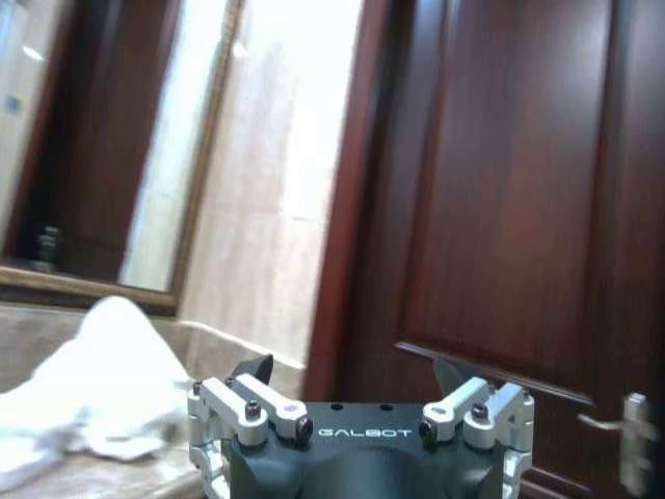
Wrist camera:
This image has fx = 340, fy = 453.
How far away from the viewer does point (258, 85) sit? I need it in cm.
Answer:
Roughly 102.9 centimeters.
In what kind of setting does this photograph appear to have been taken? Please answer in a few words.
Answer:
An indoor room, likely a bathroom
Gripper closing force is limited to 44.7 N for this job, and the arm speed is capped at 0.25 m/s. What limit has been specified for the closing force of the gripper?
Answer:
The closing force of the gripper is limited to 44.7 N.
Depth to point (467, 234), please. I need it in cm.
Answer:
Point (467, 234) sits about 84.8 centimeters away.
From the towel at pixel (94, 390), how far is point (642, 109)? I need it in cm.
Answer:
About 113.5 centimeters apart.
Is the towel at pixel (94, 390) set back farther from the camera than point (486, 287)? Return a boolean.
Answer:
False
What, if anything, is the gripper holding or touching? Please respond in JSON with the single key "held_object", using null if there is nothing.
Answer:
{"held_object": null}
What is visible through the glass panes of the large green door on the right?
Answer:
The large door on the right is dark reddish-brown rather than green, and it has solid panels with no glass panes visible.
